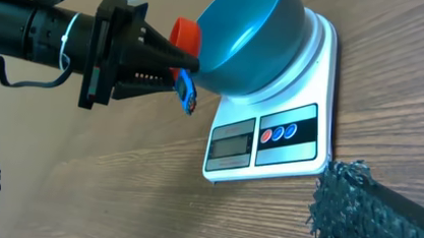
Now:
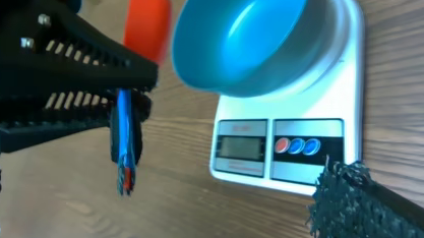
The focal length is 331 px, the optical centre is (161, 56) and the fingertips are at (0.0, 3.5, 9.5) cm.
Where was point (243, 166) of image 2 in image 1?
[231, 161]
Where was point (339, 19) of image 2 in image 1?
[314, 30]
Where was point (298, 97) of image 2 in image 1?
[281, 94]
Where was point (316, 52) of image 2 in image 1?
[295, 52]
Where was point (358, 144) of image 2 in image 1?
[330, 123]
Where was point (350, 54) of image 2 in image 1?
[324, 57]
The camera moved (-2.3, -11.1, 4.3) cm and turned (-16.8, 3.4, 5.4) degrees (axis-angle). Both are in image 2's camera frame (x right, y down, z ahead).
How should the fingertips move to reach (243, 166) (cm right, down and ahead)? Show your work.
In image 1: (231, 161)
Lens distortion: small
Corrected for the turn = (231, 161) rotated by (16.8, -3.4, -5.4) degrees = (213, 55)
Shift in y = 55 - 166 = -111 px
Pixels from centre = 55 - 56 = -1 px
Depth = (focal length × move down - pixels from centre × move ahead) / shift = (331 × (-11.1) - (-1) × 4.3) / (-111) = (-3674.1 - (-4.3)) / (-111) = -3669.8 / (-111) = 33.1 cm
Right of the camera = (x - centre x) × depth / focal length = (243 - 161) × 33.1 / 331 = 8.2 cm
Down from the camera = (y - centre y) × depth / focal length = (166 - 56) × 33.1 / 331 = 11.0 cm
Offset = (right, down, depth) - fingertips = (8.2, 11.0, 33.1) - (0.0, 3.5, 9.5) = (8.2, 7.5, 23.6) cm
Between the fingers? no
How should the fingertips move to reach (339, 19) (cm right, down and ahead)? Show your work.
In image 1: (314, 30)
Lens distortion: small
Corrected for the turn = (314, 30) rotated by (16.8, -3.4, -5.4) degrees = (293, -85)
Shift in y = -85 - 19 = -104 px
Pixels from centre = -85 - 56 = -141 px
Depth = (focal length × move down - pixels from centre × move ahead) / shift = (331 × (-11.1) - (-141) × 4.3) / (-104) = (-3674.1 - (-606.3)) / (-104) = -3067.8 / (-104) = 29.5 cm
Right of the camera = (x - centre x) × depth / focal length = (339 - 161) × 29.5 / 331 = 15.9 cm
Down from the camera = (y - centre y) × depth / focal length = (19 - 56) × 29.5 / 331 = -3.3 cm
Offset = (right, down, depth) - fingertips = (15.9, -3.3, 29.5) - (0.0, 3.5, 9.5) = (15.9, -6.8, 20.0) cm
Between the fingers? no
